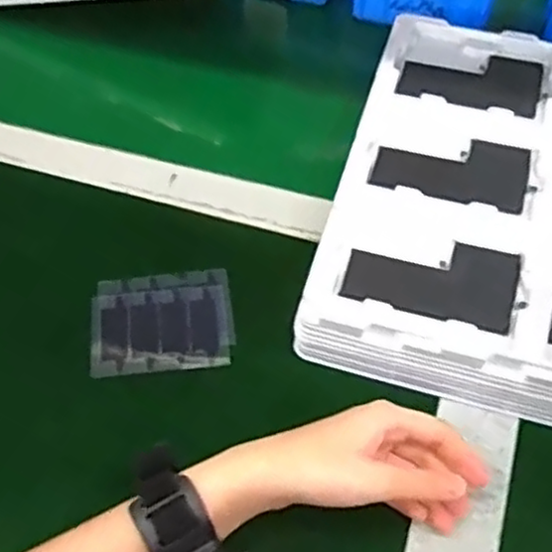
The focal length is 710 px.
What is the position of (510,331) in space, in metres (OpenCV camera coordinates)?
(0.143, 0.034, 0.436)

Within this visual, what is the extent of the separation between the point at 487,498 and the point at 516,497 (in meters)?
0.016

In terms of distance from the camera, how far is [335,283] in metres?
0.451

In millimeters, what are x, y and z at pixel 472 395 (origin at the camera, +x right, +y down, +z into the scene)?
(121, 75, 439)

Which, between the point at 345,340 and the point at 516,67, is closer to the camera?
the point at 345,340

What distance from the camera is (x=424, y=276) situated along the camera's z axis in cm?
46.1

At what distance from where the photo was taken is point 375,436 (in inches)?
15.09

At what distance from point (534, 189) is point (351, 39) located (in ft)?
0.936

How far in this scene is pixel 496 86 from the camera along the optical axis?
56.9 centimetres

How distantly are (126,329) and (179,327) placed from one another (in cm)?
3.7

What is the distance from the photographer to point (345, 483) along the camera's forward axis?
36.7cm

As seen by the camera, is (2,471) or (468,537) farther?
(2,471)

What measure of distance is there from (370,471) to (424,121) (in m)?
0.284

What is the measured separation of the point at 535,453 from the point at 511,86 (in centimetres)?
29.2

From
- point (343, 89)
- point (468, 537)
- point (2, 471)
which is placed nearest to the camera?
point (468, 537)

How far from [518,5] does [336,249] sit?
0.445m

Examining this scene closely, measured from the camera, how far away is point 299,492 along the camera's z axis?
36.9cm

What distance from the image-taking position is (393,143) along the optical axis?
0.529m

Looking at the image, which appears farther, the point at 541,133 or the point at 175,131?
the point at 175,131

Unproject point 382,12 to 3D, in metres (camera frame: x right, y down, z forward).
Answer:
(0.097, -0.240, 0.667)

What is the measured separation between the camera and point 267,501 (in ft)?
1.225

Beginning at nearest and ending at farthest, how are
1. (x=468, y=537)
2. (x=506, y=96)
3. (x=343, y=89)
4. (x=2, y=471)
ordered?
(x=468, y=537) < (x=2, y=471) < (x=506, y=96) < (x=343, y=89)

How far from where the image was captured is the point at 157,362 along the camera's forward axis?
1.554 feet
